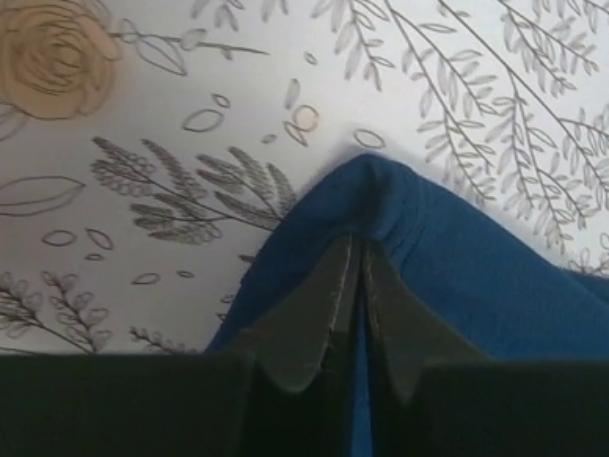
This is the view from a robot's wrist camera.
* **the spot at pixel 410,343 or the spot at pixel 223,93 farther away:** spot at pixel 223,93
* **the spot at pixel 476,176 to the spot at pixel 410,343 dist (cm):** 8
* **the spot at pixel 71,135 camera range (cm):** 14
* **depth reading for the spot at pixel 476,176 (cm):** 16
* **camera-to-spot at pixel 90,184 distance (cm):** 14
* **the spot at pixel 237,29 depth value (cm):** 14
* **sensor-to-spot at pixel 123,297 distance (cm):** 15
